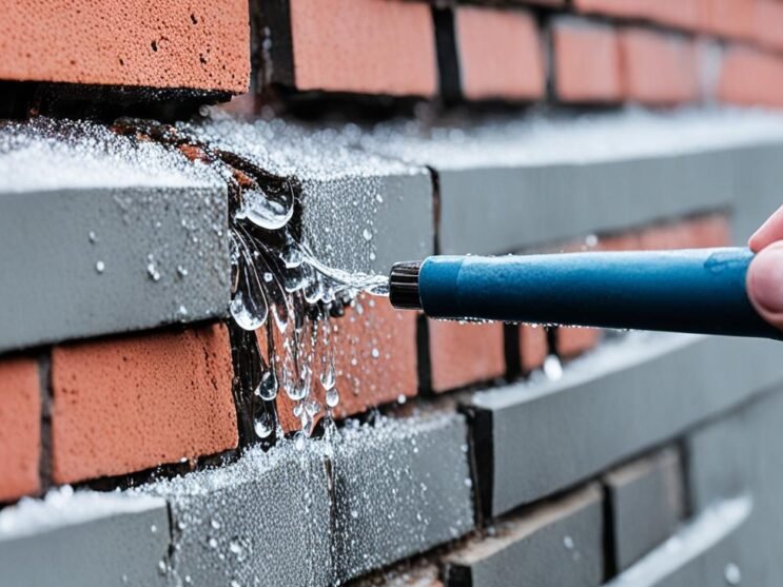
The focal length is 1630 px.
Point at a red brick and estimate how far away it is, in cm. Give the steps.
Position in the image: (140, 402)
Edge pixels: (52, 430), (231, 373)
Apparent size = sqrt((231 - 52)^2 + (430 - 373)^2) = 188 px
Real size ≈ 9.0 cm
Distance = focal length * real size / apparent size = 1630 * 9.0 / 188 = 78.0 cm
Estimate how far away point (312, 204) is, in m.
0.867
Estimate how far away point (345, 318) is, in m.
0.901
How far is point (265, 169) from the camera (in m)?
0.856
